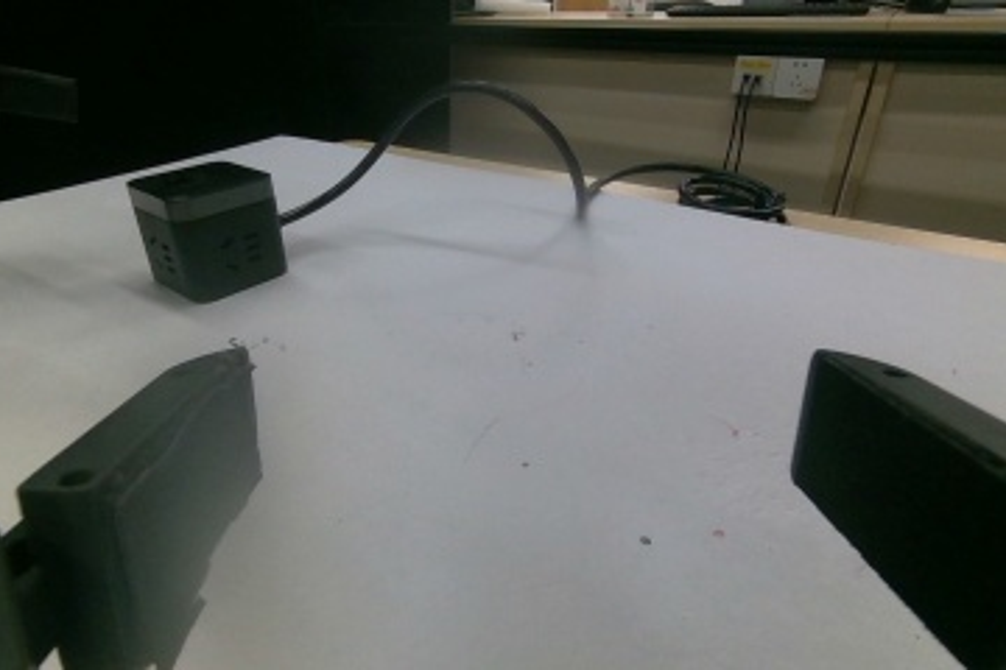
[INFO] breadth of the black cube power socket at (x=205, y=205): 7.0 centimeters
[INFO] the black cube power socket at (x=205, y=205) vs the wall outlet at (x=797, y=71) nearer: The black cube power socket
